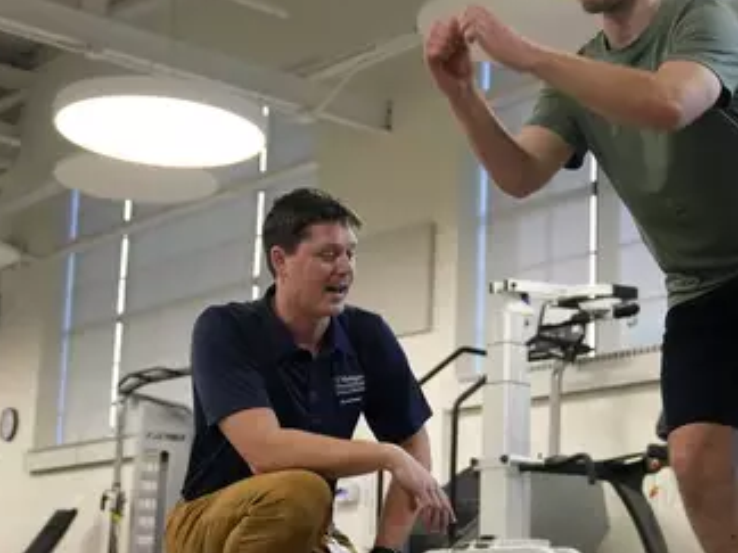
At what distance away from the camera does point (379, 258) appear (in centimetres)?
882

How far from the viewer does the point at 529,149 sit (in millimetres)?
2551

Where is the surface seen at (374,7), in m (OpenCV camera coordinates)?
(0.04, -1.62, 9.16)

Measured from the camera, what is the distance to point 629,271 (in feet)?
24.5

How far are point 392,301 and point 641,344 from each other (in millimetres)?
1889

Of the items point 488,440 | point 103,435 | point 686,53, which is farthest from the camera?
point 103,435

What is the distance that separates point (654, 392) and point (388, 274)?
233cm

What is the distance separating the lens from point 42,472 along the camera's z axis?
1190cm

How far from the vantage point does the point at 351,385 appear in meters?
2.90

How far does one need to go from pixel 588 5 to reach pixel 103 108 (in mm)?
4497

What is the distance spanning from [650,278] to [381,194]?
215 cm

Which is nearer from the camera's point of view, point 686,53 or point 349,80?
point 686,53

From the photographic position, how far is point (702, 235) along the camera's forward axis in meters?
2.40

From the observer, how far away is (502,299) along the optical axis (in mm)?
8077

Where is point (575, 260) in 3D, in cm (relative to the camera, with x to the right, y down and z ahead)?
(108, -8, 784)

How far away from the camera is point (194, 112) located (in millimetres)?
6680

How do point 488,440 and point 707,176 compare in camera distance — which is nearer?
point 707,176

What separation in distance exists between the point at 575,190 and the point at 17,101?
620cm

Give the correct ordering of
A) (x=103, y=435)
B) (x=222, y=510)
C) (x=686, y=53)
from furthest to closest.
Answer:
(x=103, y=435)
(x=222, y=510)
(x=686, y=53)

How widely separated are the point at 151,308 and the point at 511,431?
18.2 feet

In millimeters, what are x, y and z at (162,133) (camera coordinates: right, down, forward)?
(-921, -644, 6917)

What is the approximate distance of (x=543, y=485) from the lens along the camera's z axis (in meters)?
6.61
